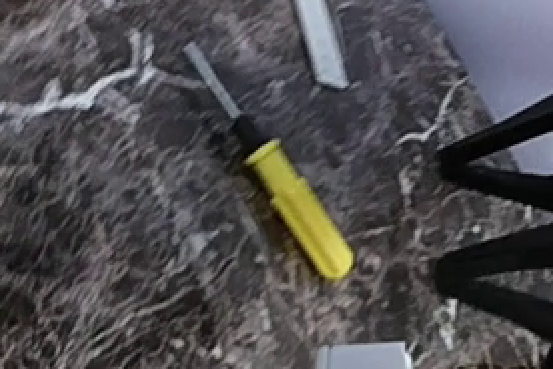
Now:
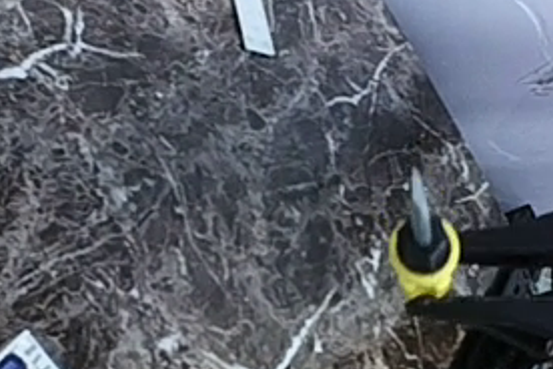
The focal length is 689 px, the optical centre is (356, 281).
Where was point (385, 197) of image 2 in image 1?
[458, 241]
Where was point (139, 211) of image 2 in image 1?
[218, 259]
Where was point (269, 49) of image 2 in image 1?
[340, 81]
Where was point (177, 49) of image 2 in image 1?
[249, 79]
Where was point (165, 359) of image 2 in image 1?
out of view
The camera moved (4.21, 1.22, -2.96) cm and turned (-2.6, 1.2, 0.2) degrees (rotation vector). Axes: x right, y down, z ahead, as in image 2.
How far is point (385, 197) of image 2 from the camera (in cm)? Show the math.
In image 1: (458, 241)
Lens distortion: small
Without the rotation = (458, 241) rotated by (2.6, -1.2, -0.2) degrees = (443, 209)
Parallax in x = 443 - 385 = 58 px
Pixels from centre = 443 - 356 = 87 px
Depth = (focal length * move right - pixels from centre * move ahead) / parallax = (689 * 4.21 - 87 * (-2.96)) / 58 = (2900.69 - (-257.52)) / 58 = 3158.21 / 58 = 54.5 cm
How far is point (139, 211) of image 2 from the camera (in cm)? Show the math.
In image 1: (218, 259)
Lens distortion: too large to triangulate
Estimated depth ≈ 34.9 cm
